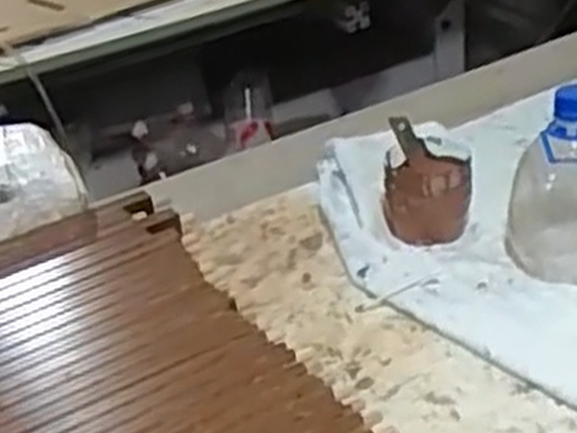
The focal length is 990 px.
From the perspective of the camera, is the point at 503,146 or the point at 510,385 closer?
the point at 510,385

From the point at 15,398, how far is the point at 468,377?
0.304 metres

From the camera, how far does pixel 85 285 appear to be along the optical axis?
736 millimetres

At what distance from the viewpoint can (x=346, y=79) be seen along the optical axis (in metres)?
2.113

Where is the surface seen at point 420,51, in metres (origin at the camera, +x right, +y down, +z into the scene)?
(0.271, -0.339, 2.088)

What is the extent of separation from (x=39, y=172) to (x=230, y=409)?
32.3 centimetres

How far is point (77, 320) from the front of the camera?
70.7 cm

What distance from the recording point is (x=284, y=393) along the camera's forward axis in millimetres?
603

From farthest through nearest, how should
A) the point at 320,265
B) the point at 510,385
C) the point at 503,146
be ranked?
1. the point at 503,146
2. the point at 320,265
3. the point at 510,385

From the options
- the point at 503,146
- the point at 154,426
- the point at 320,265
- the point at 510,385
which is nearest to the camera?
the point at 154,426

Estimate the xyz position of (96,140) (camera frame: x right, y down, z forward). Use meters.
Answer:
(-0.387, -0.153, 1.988)

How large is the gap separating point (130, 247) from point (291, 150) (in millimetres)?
303

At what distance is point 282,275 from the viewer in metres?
0.815

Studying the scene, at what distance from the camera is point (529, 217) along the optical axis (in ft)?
2.642

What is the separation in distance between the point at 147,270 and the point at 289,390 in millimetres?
185

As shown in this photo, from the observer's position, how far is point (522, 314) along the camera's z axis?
0.725 meters

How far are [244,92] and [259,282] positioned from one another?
1.258 m

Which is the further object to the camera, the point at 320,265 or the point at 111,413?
the point at 320,265

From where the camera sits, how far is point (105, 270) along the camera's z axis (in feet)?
2.451

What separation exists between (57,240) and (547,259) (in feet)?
1.274

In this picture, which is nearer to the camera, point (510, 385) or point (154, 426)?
point (154, 426)

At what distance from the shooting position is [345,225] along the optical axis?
824mm

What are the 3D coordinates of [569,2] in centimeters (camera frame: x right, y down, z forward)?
(52.8, -40.4, 193.7)
